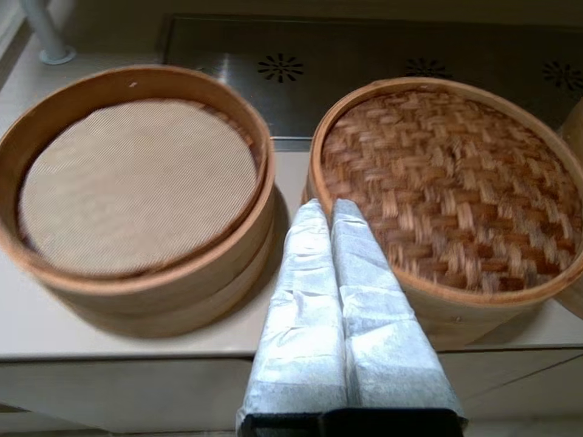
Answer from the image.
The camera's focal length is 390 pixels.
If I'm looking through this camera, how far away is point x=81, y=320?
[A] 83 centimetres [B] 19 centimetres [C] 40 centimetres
[C] 40 centimetres
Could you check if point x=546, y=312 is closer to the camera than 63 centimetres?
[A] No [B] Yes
[B] Yes
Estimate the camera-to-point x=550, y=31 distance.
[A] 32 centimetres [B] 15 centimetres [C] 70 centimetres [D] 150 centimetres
[C] 70 centimetres
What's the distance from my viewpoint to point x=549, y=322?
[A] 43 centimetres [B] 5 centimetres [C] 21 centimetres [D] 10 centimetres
[A] 43 centimetres
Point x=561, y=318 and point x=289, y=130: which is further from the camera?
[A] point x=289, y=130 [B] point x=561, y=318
[A] point x=289, y=130
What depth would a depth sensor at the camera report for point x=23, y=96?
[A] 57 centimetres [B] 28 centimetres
[A] 57 centimetres
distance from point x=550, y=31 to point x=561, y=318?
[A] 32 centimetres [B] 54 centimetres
[B] 54 centimetres
